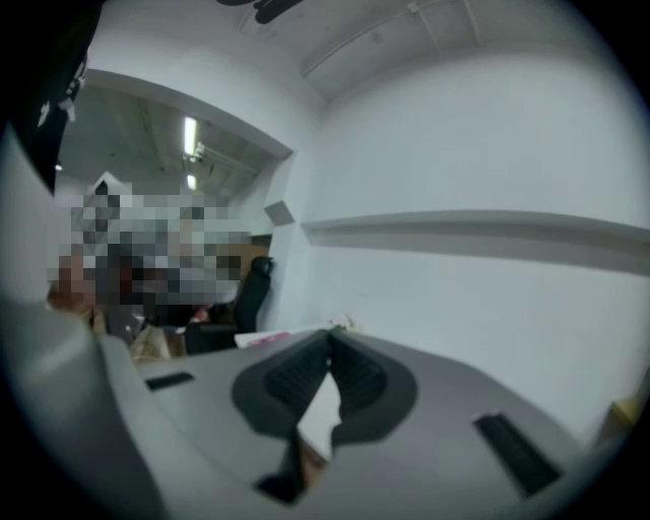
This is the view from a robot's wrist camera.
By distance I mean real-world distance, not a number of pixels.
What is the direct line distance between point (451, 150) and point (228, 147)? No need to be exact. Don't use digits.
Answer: four thousand one hundred nineteen millimetres
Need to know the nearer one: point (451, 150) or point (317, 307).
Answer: point (451, 150)
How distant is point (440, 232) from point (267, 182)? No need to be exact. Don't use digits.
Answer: two thousand four hundred thirty-six millimetres
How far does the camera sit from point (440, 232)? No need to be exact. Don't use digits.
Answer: six hundred thirty-one millimetres
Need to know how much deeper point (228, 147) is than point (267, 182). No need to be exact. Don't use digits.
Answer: four hundred seventy-five millimetres
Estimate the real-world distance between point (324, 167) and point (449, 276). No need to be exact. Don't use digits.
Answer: one thousand one hundred thirty-one millimetres
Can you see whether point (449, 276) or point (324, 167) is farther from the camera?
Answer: point (324, 167)
